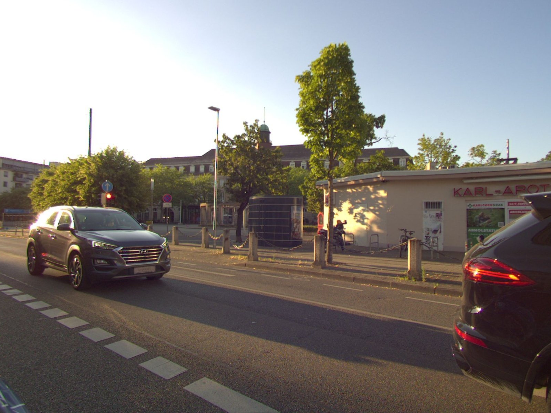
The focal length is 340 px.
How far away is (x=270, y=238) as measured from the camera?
1804 centimetres

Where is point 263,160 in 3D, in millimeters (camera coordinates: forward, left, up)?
(21028, 757, 2708)

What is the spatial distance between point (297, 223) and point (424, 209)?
257 inches

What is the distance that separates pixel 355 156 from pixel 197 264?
6549 millimetres

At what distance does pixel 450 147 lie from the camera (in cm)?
3351

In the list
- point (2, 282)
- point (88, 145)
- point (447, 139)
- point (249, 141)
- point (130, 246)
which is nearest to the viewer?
point (130, 246)

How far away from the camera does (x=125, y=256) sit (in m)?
6.73

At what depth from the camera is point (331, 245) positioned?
11.4m

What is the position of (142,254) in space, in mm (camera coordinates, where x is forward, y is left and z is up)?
(6957, 2737, -962)

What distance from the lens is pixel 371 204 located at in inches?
767

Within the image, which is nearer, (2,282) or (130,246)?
(130,246)

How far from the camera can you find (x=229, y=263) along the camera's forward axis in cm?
1262

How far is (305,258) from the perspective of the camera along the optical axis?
13.6m

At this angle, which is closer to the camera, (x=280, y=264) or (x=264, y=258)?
(x=280, y=264)

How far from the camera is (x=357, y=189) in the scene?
20416 mm

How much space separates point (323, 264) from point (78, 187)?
25439 millimetres

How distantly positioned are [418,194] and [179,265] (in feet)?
41.7

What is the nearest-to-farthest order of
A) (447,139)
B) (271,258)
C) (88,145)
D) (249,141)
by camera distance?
1. (271,258)
2. (249,141)
3. (88,145)
4. (447,139)

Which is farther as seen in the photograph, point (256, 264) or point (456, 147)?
point (456, 147)

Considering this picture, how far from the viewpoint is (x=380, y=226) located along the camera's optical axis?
18890mm

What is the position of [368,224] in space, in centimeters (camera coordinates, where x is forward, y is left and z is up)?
(1961, -523, -97)

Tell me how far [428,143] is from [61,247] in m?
32.0

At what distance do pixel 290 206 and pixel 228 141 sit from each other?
712 cm
